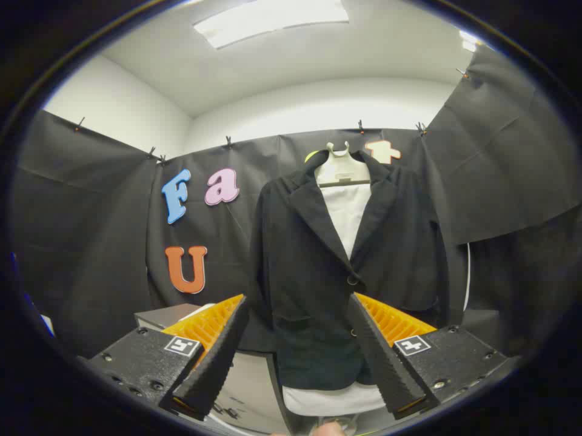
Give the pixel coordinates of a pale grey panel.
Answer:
[250, 382]

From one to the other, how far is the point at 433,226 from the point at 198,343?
467 mm

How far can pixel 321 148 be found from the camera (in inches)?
38.72

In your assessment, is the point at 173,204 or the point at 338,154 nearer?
the point at 338,154

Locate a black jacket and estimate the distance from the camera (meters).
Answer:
(301,260), 0.375 meters

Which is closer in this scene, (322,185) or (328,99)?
(322,185)

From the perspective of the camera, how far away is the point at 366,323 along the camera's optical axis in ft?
0.322

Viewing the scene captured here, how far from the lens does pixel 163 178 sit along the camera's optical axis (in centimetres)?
109.3

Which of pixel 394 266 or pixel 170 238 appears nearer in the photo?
pixel 394 266

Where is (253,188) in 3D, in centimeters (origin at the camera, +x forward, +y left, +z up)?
(96.7, 18.9, 17.4)

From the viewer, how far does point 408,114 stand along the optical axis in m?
1.097

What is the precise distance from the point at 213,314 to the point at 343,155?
1.563 feet

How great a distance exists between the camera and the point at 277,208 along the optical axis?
0.438 metres

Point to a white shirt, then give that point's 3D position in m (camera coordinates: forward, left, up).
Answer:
(347, 212), at (0.397, -0.118, 0.014)

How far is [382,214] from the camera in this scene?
0.358 m

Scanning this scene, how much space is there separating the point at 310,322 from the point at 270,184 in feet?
1.219

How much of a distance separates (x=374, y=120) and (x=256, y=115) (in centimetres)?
99.0

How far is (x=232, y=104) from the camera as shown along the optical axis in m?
1.622

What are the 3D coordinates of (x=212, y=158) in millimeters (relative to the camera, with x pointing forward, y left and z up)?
(1081, 486, 420)

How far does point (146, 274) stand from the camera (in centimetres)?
88.9

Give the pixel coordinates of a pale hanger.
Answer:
(341, 170)
